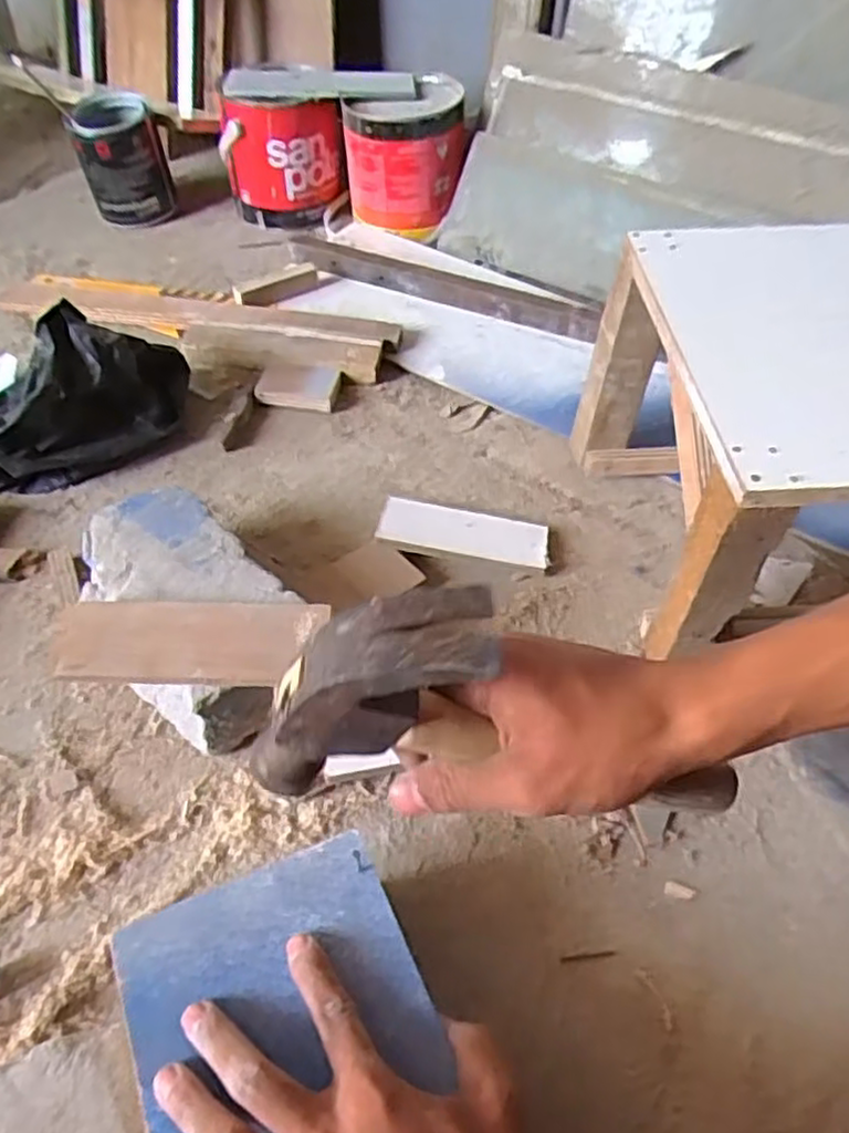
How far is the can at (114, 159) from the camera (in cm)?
103.5
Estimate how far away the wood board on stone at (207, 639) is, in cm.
51.6
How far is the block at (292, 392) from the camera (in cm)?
81.4
